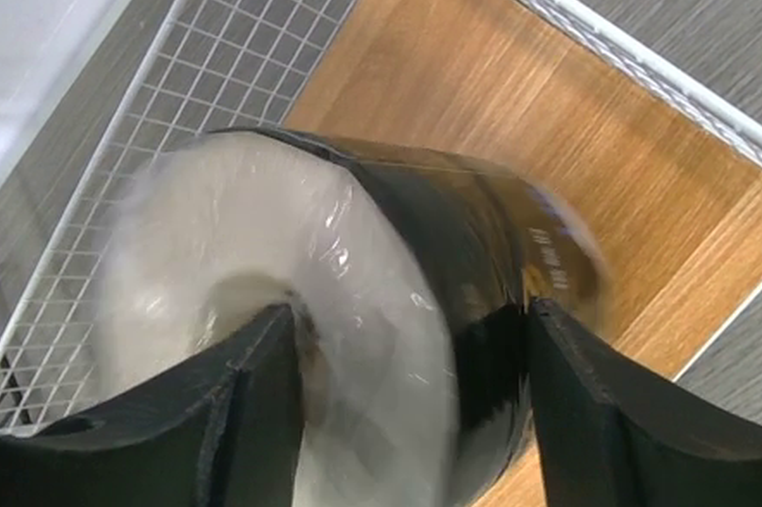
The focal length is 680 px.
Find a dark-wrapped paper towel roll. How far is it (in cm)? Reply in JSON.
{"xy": [412, 256], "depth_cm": 11.6}
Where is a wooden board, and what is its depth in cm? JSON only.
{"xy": [438, 62], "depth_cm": 26.2}
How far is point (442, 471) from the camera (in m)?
0.115
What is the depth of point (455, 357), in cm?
11.5
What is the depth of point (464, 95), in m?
0.255
